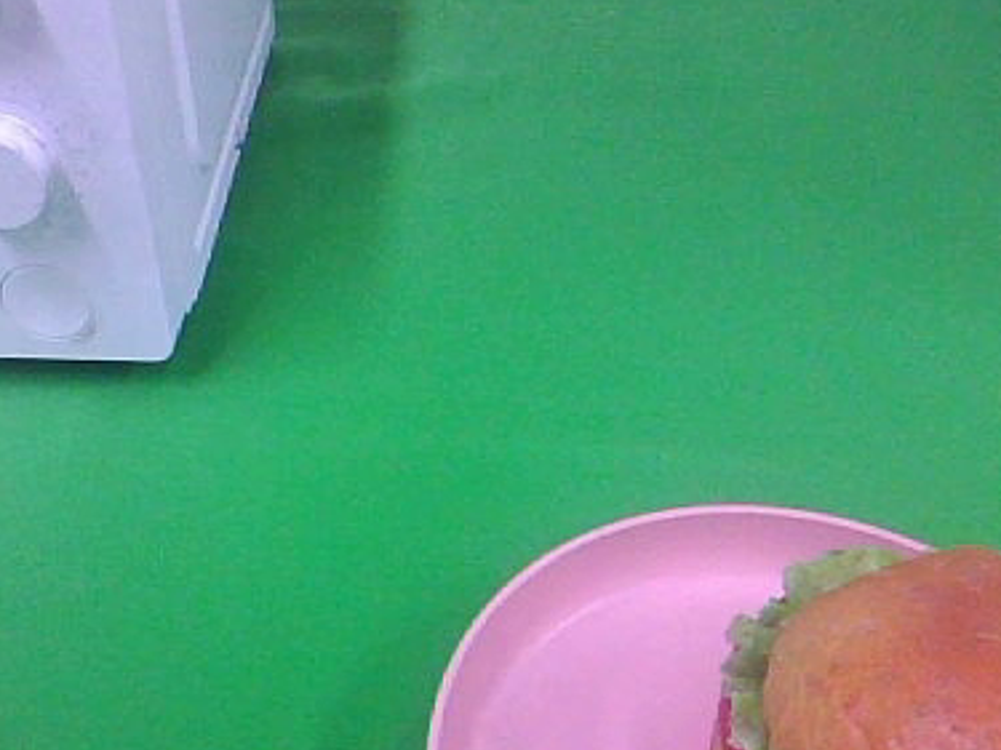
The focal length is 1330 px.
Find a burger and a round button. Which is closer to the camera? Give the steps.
Burger: at (970, 689), depth ≈ 31.1 cm
Round button: at (44, 297), depth ≈ 51.8 cm
Comparison: 31.1 < 51.8
Answer: burger
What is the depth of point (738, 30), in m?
0.727
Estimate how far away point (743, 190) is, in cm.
62.5
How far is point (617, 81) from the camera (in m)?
0.698
